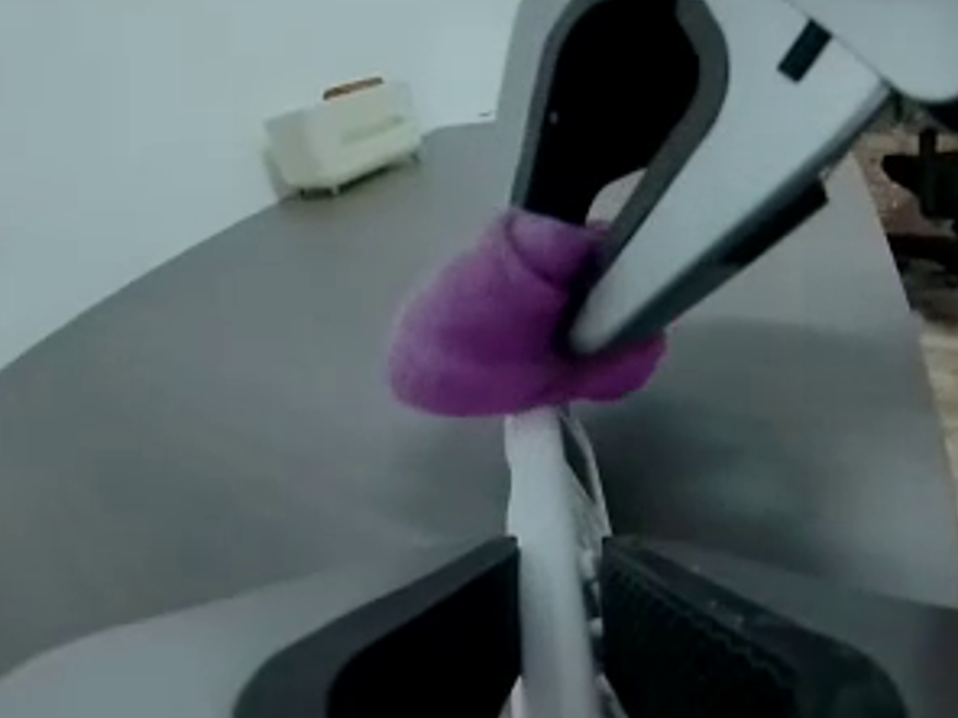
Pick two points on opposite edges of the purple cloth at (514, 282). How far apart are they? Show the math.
Physical span: about 5.3 cm
Edges: (504, 212), (533, 410)
Span in pixels = sqrt((533 - 504)^2 + (410 - 212)^2) = 200 px
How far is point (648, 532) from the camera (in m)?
0.15
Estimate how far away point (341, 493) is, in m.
0.19
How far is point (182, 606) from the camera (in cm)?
14.4
